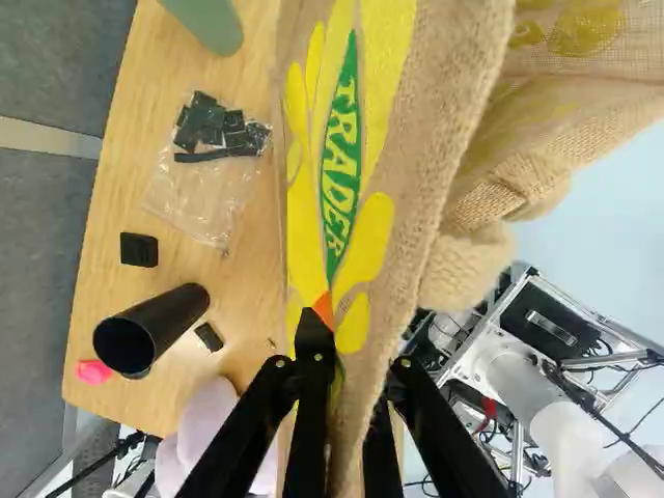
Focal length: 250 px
how far away is pixel (189, 233) from the camera in this shot
Measure in centimetres.

45.4 centimetres

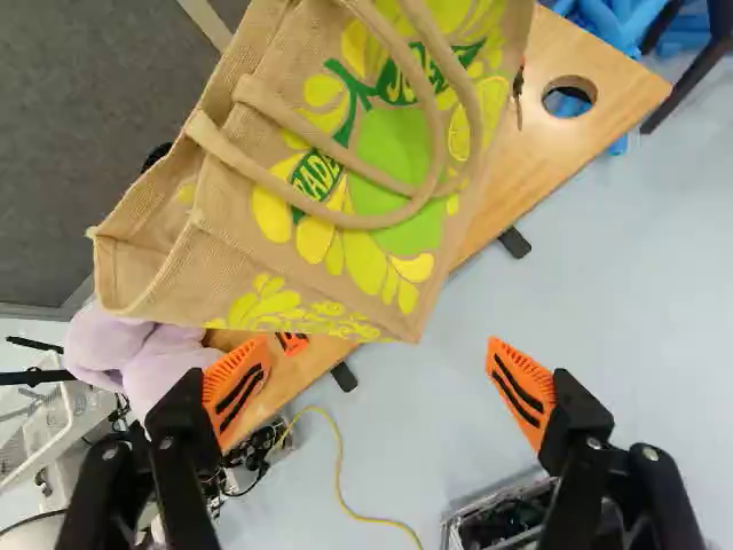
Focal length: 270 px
how far away is pixel (427, 496) from the camera in this shot
Measure in centimetres.

96.8 centimetres

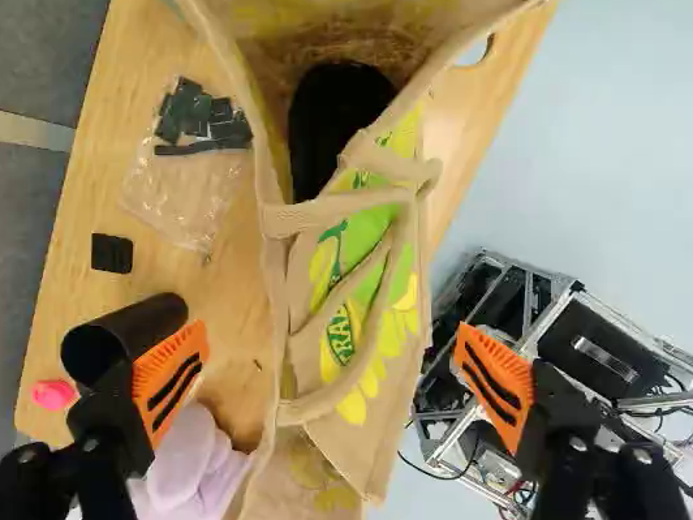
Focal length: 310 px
how far away is pixel (538, 276) from the camera in this shot
Measure in centimetres.

78.0 centimetres

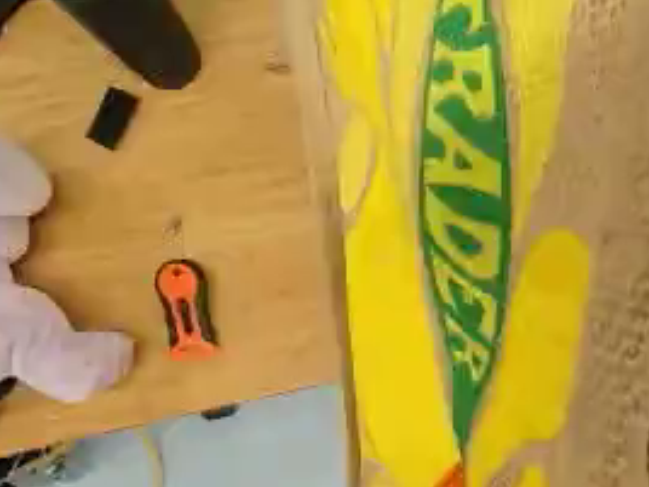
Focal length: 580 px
how far away is pixel (282, 250) from the camera in this shot
Measure in centimetres.

65.8 centimetres

